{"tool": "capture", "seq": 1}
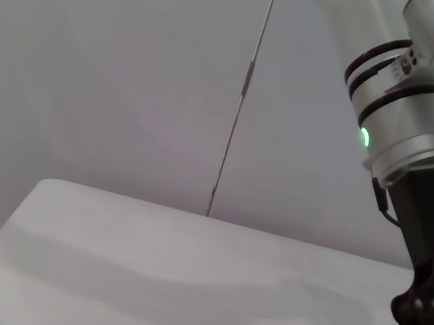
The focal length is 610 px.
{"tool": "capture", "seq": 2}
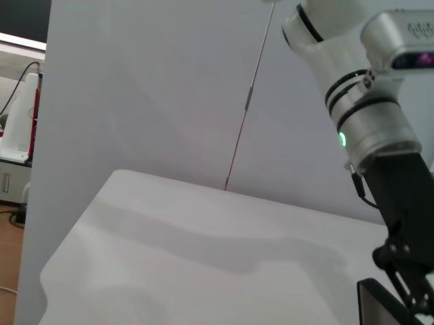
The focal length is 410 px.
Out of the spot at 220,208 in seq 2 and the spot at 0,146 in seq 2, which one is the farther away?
the spot at 0,146 in seq 2
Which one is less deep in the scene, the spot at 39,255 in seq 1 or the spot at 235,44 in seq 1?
the spot at 39,255 in seq 1
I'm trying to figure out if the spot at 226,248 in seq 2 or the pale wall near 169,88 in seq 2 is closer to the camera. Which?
the spot at 226,248 in seq 2
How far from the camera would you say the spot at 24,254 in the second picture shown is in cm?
81.8 centimeters
